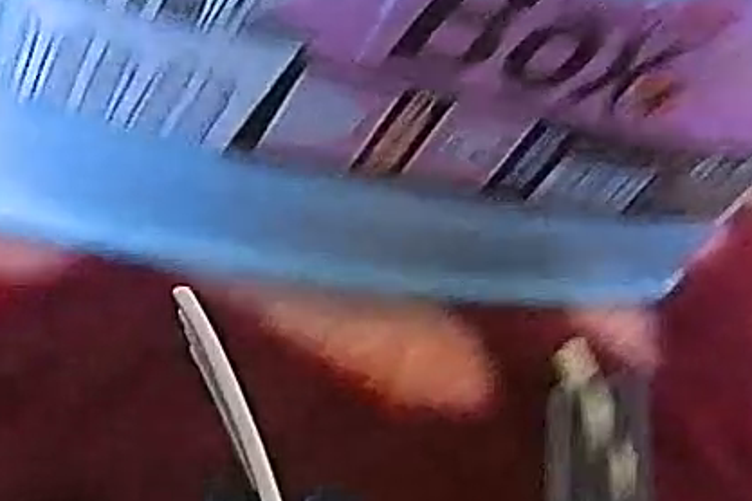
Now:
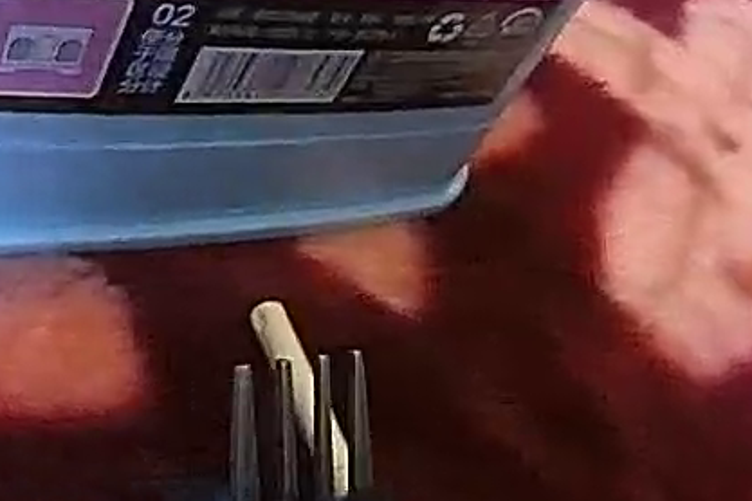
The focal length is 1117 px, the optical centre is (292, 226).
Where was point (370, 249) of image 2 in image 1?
[621, 318]
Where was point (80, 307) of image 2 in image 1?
[444, 335]
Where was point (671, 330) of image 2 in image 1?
out of view
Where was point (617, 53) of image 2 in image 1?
out of view
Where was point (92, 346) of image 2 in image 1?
[454, 364]
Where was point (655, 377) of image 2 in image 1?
out of view
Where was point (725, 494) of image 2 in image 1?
out of view
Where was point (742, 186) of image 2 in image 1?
out of view
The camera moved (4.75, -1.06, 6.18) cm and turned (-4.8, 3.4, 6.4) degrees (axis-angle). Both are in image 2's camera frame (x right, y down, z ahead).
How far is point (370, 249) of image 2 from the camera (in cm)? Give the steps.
In image 1: (621, 318)
Lens distortion: too large to triangulate
Depth: about 18.9 cm
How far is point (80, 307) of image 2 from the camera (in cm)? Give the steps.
In image 1: (444, 335)
Lens distortion: small
Corrected for the turn = (444, 335) rotated by (4.8, -3.4, -6.4) degrees = (382, 227)
Parallax in x = 382 - 80 = 302 px
Pixels from centre = 382 - 292 = 90 px
Depth = (focal length * move right - pixels from centre * move ahead) / parallax = (1117 * 4.75 - 90 * 6.18) / 302 = (5305.75 - 556.2) / 302 = 4749.55 / 302 = 15.7 cm
